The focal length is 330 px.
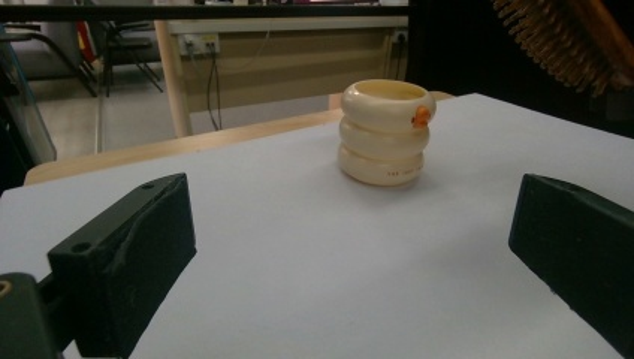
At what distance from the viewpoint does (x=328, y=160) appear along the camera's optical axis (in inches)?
16.71

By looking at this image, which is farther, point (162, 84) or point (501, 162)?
point (162, 84)

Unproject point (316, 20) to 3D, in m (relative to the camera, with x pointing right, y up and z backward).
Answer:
(-0.004, 0.787, -1.595)

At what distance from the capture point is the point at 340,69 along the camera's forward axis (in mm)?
1783

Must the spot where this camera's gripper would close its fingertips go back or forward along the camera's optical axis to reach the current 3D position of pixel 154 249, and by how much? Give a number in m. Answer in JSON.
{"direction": "back", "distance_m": 0.038}

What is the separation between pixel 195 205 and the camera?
0.34 metres

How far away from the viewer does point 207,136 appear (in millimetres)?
526

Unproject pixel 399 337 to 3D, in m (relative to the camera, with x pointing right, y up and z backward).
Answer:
(0.055, -0.104, -0.214)

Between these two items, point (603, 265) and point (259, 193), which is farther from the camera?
point (259, 193)

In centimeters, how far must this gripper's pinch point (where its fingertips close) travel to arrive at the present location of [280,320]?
15.0

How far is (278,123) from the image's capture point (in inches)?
22.97

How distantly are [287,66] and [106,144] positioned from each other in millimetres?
1324

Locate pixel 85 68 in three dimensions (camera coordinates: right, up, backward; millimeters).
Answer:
(-2288, 1107, -3187)

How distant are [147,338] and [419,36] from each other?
1.61 m

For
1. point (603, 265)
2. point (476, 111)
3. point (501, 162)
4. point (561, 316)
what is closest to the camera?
point (603, 265)

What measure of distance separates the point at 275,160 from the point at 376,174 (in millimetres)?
135

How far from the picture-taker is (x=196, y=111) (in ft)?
5.12

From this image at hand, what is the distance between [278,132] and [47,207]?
322 millimetres

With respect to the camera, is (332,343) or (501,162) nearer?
(332,343)

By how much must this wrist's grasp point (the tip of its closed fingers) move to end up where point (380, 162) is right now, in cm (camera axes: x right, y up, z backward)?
(5.9, 2.1, -24.2)

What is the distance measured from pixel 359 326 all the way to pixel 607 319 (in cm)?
17.0

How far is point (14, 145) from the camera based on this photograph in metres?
1.13

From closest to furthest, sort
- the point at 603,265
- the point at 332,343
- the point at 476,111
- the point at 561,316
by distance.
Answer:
1. the point at 603,265
2. the point at 332,343
3. the point at 561,316
4. the point at 476,111

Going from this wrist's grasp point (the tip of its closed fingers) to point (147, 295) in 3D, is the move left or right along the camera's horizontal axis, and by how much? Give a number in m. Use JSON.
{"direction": "left", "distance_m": 0.047}

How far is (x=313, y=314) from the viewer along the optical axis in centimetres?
22.8

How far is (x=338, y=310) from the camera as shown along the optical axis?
231 mm

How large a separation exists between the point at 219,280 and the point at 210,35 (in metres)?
1.43
